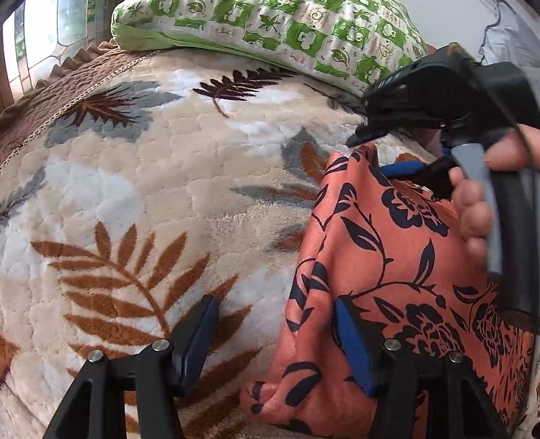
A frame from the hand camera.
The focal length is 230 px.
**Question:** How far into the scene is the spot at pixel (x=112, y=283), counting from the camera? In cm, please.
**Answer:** 10 centimeters

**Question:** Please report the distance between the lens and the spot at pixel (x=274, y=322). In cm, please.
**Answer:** 12 centimeters

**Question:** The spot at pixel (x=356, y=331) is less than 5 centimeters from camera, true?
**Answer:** no

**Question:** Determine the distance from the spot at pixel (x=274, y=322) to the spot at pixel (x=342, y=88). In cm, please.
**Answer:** 30 centimeters

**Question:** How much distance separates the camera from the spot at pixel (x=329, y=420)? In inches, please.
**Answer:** 3 inches

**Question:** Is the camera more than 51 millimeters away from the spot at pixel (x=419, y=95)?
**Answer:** yes

